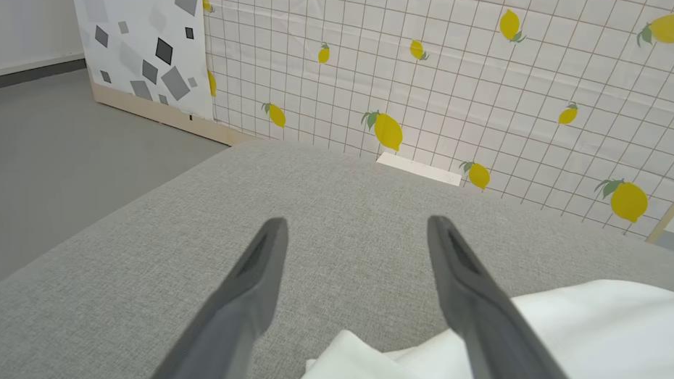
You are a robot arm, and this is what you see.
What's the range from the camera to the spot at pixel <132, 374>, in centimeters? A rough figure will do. approximately 19 centimeters
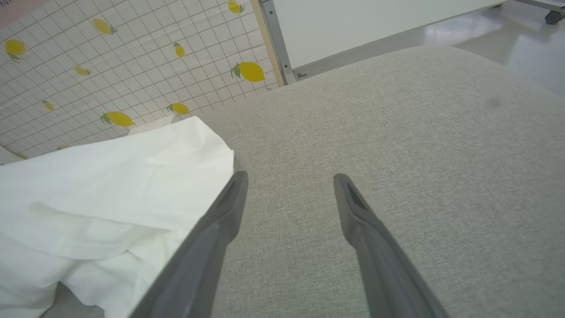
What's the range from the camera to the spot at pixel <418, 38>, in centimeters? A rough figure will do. approximately 93 centimeters
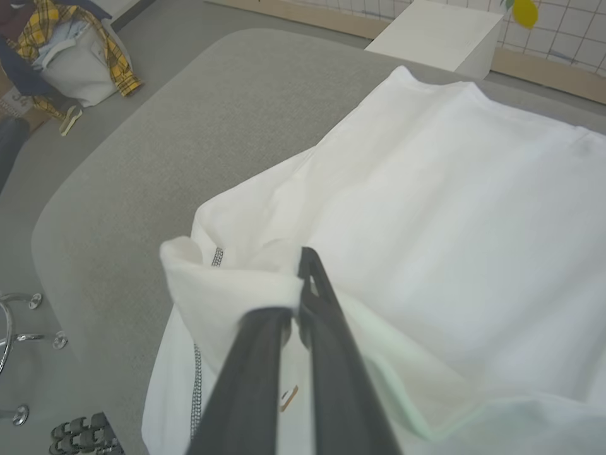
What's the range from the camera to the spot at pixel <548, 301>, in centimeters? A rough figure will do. approximately 22 centimeters
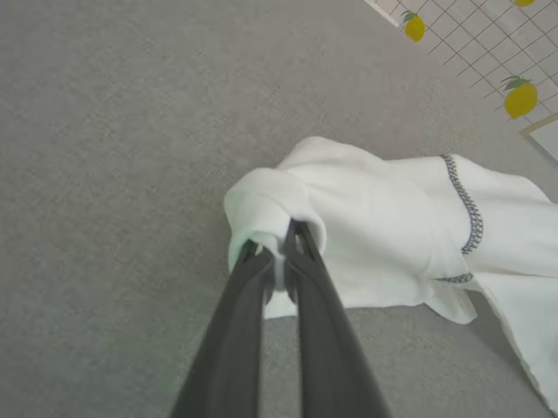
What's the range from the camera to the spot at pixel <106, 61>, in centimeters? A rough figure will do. approximately 17 centimeters
